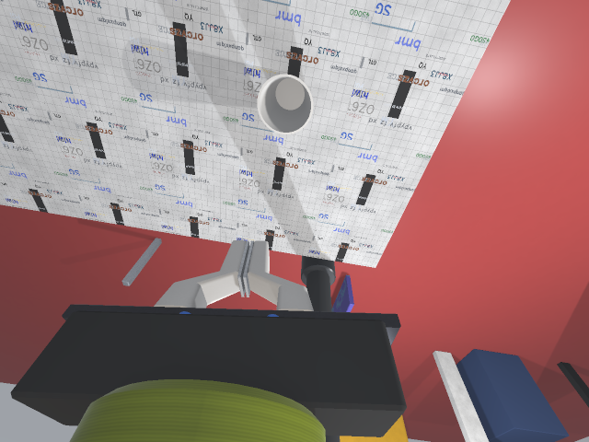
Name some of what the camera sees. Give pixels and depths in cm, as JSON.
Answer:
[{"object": "cup", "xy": [284, 104], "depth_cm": 44.1}]

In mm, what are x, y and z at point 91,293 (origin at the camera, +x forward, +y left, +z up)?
(2272, 1789, -637)

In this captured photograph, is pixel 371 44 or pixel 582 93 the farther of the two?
pixel 582 93

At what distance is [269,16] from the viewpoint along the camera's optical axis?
376 millimetres

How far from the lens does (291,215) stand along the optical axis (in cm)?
57.9

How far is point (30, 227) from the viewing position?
1.862 metres

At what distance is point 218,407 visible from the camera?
0.058 metres

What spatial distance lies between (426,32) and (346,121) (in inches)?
6.35

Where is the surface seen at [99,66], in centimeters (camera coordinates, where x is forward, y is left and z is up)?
(42.9, 32.4, 25.6)

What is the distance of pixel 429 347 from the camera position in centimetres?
243.2

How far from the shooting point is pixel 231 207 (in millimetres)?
576

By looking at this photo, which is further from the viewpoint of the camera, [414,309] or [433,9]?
[414,309]

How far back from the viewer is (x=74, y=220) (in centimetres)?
179.6

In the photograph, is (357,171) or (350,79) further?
(357,171)

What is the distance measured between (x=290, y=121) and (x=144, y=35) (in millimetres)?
260

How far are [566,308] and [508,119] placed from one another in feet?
5.786

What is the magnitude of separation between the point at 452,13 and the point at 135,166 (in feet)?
1.973

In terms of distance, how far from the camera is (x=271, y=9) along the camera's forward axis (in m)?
0.372
